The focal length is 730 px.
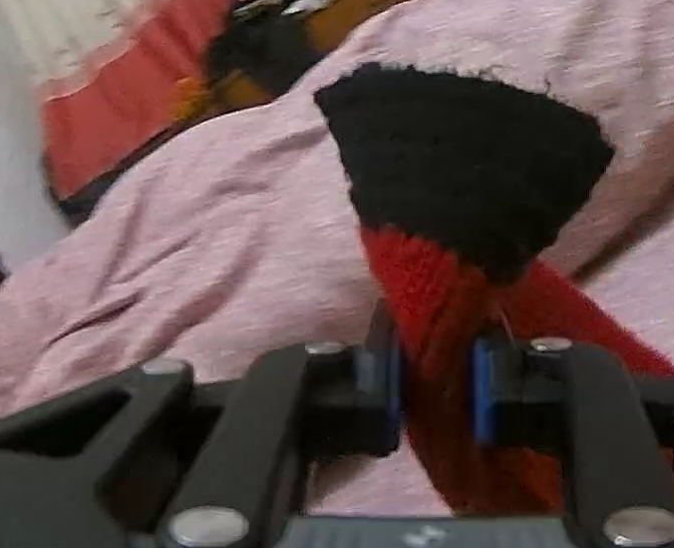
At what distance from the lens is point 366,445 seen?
0.096 m

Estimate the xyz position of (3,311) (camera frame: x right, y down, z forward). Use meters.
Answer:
(-0.610, 0.091, 1.261)

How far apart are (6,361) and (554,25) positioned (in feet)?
3.522

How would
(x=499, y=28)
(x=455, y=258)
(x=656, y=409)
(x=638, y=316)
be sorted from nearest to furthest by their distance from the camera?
(x=656, y=409) → (x=455, y=258) → (x=638, y=316) → (x=499, y=28)

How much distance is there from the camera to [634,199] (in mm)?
519

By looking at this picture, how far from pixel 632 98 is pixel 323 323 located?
0.287 metres

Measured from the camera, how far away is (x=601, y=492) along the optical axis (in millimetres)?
63

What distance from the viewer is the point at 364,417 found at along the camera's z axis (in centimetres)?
9.4

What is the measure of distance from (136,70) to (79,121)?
289mm

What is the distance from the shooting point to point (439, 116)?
10.4 centimetres

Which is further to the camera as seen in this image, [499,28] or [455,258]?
[499,28]

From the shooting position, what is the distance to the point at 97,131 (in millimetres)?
2586

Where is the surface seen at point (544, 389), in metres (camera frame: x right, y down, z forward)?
(0.027, 0.016, 0.094)

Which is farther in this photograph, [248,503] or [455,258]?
[455,258]

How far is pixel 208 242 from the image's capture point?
74.2 centimetres

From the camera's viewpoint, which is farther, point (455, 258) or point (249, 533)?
point (455, 258)

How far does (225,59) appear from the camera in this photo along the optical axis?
2.366m

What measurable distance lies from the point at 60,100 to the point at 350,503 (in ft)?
7.883

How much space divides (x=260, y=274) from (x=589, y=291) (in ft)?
0.874

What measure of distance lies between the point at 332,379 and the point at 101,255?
3.510 ft

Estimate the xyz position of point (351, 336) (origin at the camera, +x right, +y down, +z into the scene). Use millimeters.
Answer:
(10, 48, 563)

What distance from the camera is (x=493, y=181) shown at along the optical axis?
10.3 cm

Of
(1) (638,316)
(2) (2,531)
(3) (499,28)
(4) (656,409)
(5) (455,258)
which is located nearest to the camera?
(2) (2,531)
